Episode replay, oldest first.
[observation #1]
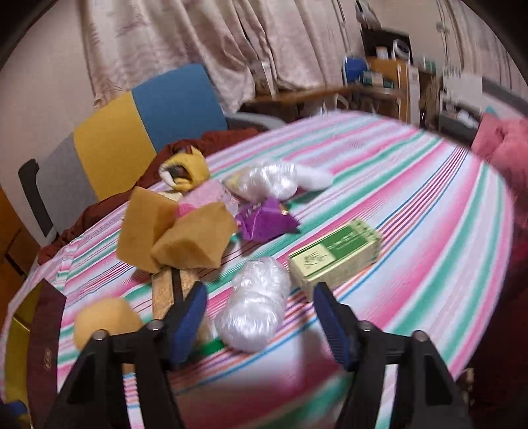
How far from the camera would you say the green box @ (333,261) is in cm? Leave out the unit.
13.6
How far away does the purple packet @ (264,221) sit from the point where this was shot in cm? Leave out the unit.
19.3
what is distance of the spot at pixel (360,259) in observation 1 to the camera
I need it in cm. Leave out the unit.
14.1
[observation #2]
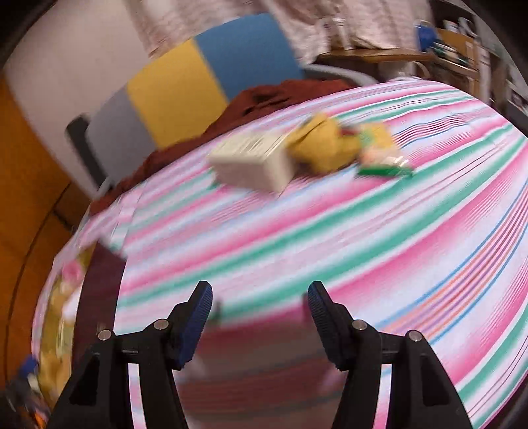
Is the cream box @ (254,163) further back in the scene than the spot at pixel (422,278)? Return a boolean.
True
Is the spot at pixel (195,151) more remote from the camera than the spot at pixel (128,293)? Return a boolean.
True
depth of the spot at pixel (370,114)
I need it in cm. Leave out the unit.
25.3
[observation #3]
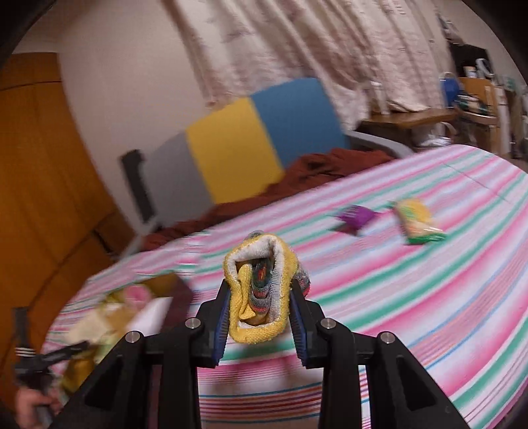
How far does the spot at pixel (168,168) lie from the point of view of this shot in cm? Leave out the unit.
99.9
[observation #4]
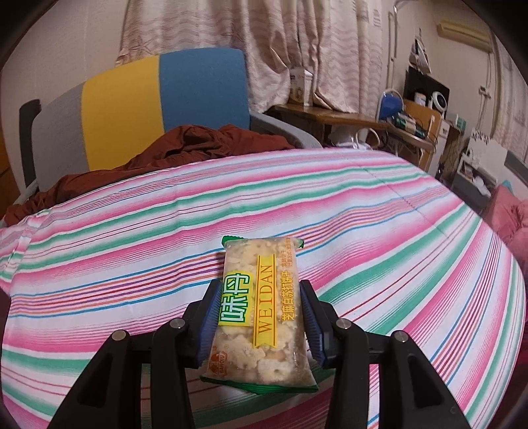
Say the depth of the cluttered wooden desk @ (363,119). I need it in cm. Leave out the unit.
78.8
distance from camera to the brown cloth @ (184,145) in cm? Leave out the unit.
46.5
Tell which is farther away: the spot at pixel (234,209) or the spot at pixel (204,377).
spot at pixel (234,209)
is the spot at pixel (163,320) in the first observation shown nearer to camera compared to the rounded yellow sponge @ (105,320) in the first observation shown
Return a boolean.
True
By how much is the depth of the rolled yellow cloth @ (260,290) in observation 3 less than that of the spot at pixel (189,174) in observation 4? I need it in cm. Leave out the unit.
20.1
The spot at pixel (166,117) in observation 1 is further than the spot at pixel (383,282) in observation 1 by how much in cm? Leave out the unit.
62.5
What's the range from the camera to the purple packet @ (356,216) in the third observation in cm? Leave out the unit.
28.0
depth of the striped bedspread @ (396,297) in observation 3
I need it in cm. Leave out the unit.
17.3
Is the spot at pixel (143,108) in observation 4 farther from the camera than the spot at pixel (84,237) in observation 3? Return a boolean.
False
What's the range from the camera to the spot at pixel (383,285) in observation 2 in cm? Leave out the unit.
11.9
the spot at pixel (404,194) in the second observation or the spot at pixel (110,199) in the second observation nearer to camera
spot at pixel (404,194) in the second observation
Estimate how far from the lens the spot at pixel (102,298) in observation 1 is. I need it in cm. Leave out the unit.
20.3
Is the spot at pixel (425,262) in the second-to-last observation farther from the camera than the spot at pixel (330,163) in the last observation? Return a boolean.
False
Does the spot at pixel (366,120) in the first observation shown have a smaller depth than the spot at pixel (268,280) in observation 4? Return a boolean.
False
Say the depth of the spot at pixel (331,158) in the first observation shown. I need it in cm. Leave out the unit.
30.6
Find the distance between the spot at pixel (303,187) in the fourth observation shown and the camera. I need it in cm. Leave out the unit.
27.2
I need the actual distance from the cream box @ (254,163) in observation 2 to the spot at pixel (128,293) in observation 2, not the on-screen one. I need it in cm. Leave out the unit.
21.7
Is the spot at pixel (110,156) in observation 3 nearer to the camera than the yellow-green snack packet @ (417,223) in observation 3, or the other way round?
yellow-green snack packet @ (417,223) in observation 3
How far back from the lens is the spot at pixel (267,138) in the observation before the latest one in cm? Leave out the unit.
89.9
